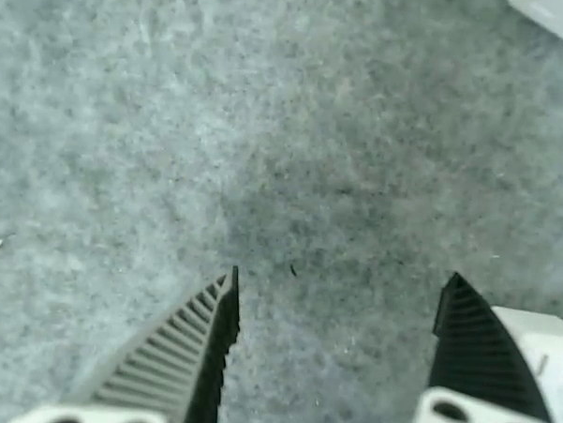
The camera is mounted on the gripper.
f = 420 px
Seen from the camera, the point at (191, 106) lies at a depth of 117 mm.
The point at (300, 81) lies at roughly 118 mm from the camera.
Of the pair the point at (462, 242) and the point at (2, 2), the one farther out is the point at (462, 242).
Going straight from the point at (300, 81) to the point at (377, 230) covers 50 mm.
